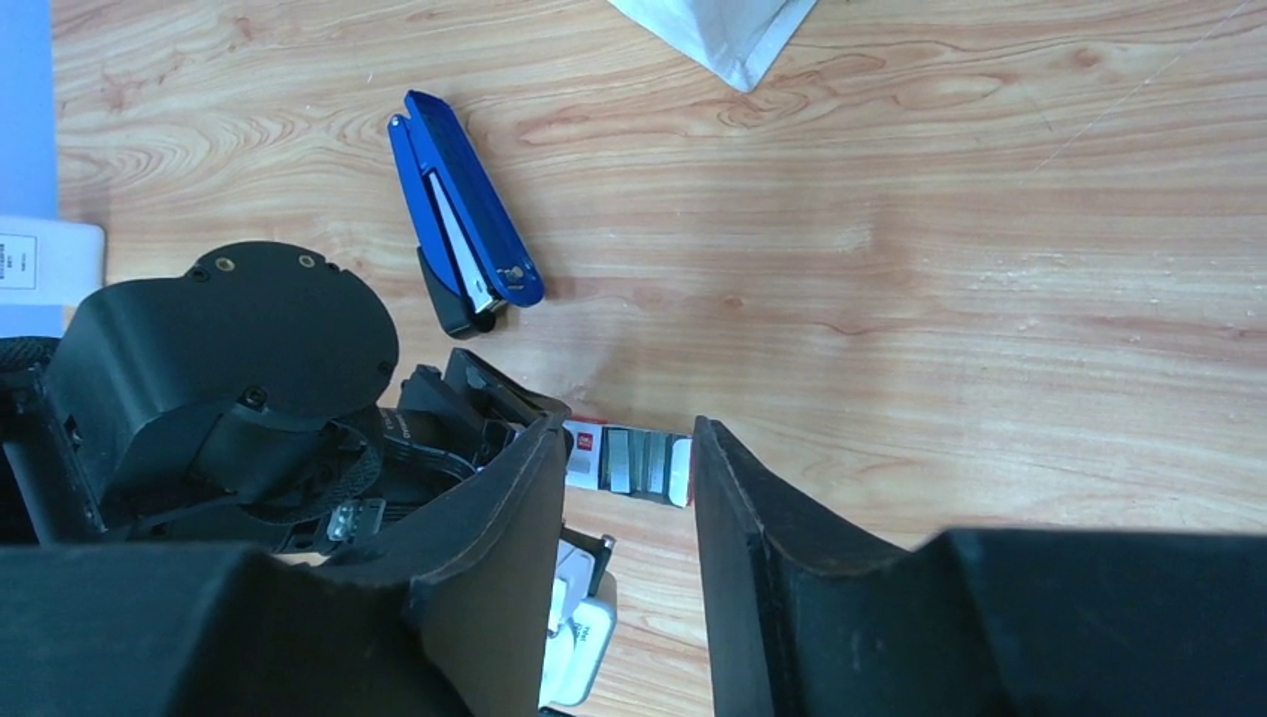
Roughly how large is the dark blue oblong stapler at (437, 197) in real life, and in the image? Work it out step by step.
Actual span ~ 13.9 cm
Endpoints: (394, 115), (496, 310)
Span in pixels = sqrt((496 - 394)**2 + (310 - 115)**2) = 220 px
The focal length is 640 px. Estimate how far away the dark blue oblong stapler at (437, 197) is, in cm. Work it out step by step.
Distance from the camera = focal length * actual span / span in pixels = 640 * 13.9 / 220 = 40.4 cm
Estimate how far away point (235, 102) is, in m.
0.51
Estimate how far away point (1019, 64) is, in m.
0.28
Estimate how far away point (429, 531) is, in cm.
8.2
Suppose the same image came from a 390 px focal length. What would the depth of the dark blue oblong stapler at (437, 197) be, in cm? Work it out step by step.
Distance from the camera = focal length * actual span / span in pixels = 390 * 13.9 / 220 = 24.6 cm
